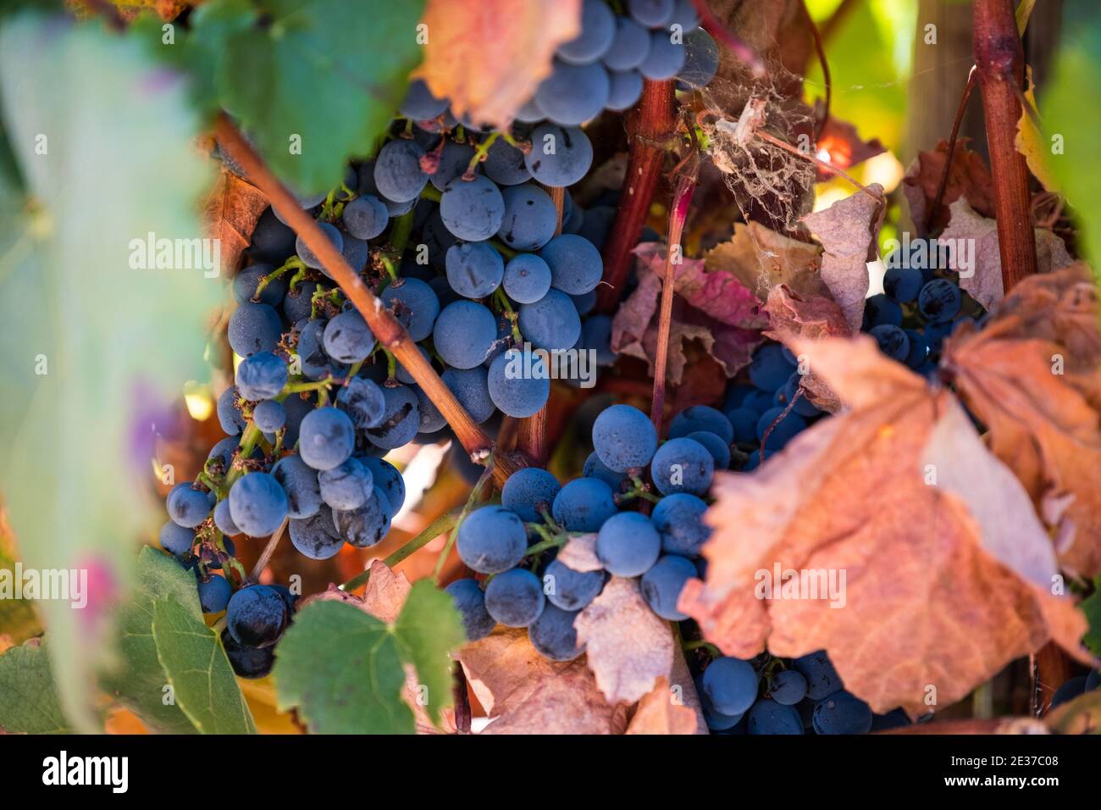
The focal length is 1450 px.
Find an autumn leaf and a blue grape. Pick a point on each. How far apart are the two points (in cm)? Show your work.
Autumn leaf: at (884, 546), depth ≈ 27.2 cm
Blue grape: at (572, 92), depth ≈ 27.0 cm
Gap across the image ≈ 10.3 cm
Depth gap = 27.2 - 27.0 = 0.2 cm
Straight-line distance = √(gap across the image² + depth gap²) = √(10.3² + 0.2²) = 10.3 cm
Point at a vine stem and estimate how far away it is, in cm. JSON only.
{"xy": [362, 297], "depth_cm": 28.8}
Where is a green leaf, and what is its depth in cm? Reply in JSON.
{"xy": [142, 642], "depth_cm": 31.4}
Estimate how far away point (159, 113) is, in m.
0.250
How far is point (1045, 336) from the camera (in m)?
0.279
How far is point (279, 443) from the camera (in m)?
0.309
